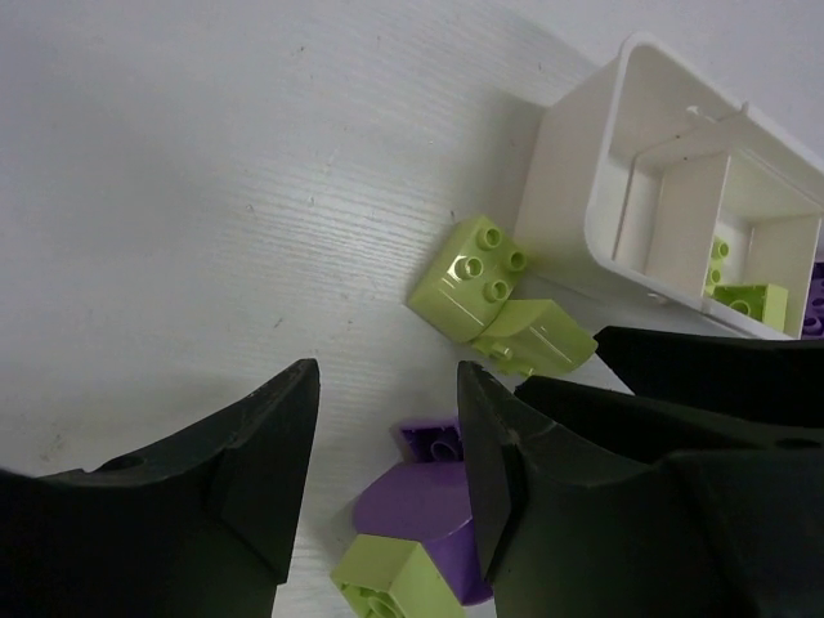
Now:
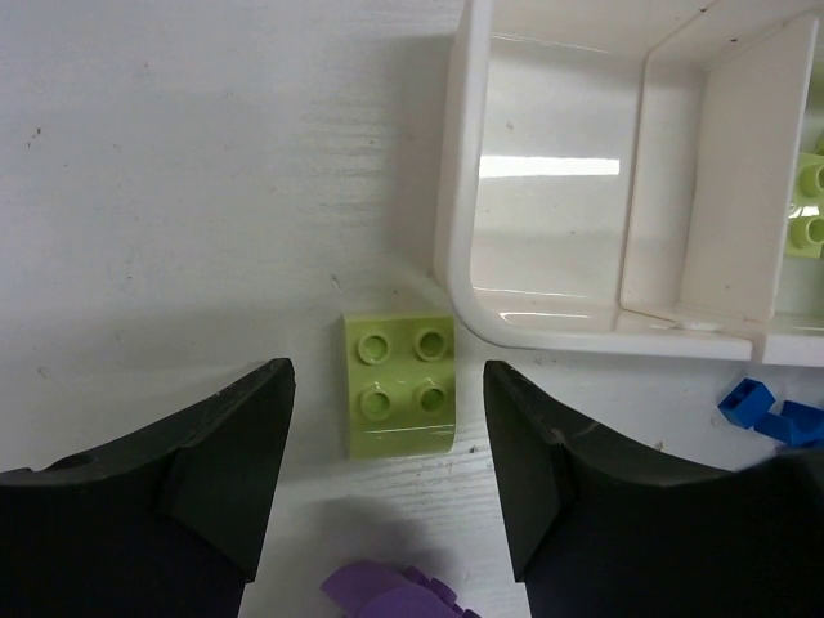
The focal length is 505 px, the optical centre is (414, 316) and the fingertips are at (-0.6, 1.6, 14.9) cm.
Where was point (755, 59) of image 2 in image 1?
[693, 172]
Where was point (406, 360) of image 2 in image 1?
[500, 264]
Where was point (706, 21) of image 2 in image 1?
[676, 143]
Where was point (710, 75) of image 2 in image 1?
[664, 175]
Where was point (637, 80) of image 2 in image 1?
[630, 166]
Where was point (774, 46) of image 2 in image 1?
[705, 167]
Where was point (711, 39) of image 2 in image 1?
[675, 154]
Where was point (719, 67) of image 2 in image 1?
[670, 172]
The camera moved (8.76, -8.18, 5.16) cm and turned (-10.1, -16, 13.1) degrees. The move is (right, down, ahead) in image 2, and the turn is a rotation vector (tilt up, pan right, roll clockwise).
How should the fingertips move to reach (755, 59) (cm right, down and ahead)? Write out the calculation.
In image 1: (693, 172)
Lens distortion: small
Corrected for the turn = (693, 172) rotated by (10.1, 16, -13.1) degrees = (887, -81)
Shift in y = -81 − 59 = -140 px
Pixels from centre = -81 − 316 = -397 px
Depth = (focal length × move down − pixels from centre × move ahead) / shift = (505 × (-8.18) − (-397) × 5.16) / (-140) = (-4130.9 − (-2048.52)) / (-140) = -2082.38 / (-140) = 14.9 cm
Right of the camera ≈ 10.2 cm
Down from the camera ≈ -7.7 cm
From the fingertips = (right, down, depth) − fingertips = (10.2, -7.7, 14.9) − (-0.6, 1.6, 14.9) = (10.8, -9.3, 0.0) cm
Would closing now pinch that exact spot? no
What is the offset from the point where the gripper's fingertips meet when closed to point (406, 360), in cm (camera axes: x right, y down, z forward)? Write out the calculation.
In image 1: (500, 264)
Lens distortion: small
Corrected for the turn = (500, 264) rotated by (10.1, 16, -13.1) degrees = (635, 124)
Shift in y = 124 − 360 = -236 px
Pixels from centre = 124 − 316 = -192 px
Depth = (focal length × move down − pixels from centre × move ahead) / shift = (505 × (-8.18) − (-192) × 5.16) / (-236) = (-4130.9 − (-990.72)) / (-236) = -3140.18 / (-236) = 13.3 cm
Right of the camera = (x − centre x) × depth / focal length = (406 − 414) × 13.3 / 505 = -0.2 cm
Down from the camera = (y − centre y) × depth / focal length = (360 − 316) × 13.3 / 505 = 1.2 cm
From the fingertips = (right, down, depth) − fingertips = (-0.2, 1.2, 13.3) − (-0.6, 1.6, 14.9) = (0.4, -0.4, -1.6) cm
Would closing now pinch that exact spot? maybe
